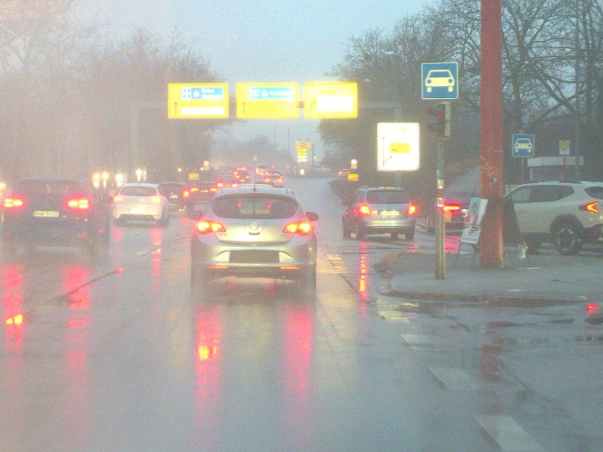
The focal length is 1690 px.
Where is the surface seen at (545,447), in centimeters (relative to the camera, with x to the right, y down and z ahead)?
(145, 130, 1008)

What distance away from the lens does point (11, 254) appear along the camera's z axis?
31834 millimetres

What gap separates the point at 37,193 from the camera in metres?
32.2

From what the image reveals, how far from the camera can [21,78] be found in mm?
69718

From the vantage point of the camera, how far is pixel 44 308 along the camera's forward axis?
32.2 m

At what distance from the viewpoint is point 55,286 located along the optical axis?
1275 inches

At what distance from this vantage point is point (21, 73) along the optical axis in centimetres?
7179

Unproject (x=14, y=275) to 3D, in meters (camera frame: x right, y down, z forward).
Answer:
(-5.46, 0.94, 32.07)

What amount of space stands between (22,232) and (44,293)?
1.27 metres

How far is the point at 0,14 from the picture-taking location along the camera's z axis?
5915cm

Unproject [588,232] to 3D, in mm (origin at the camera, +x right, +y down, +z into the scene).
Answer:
(6156, 143, 36475)

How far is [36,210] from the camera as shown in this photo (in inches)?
1267

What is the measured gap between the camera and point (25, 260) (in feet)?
106
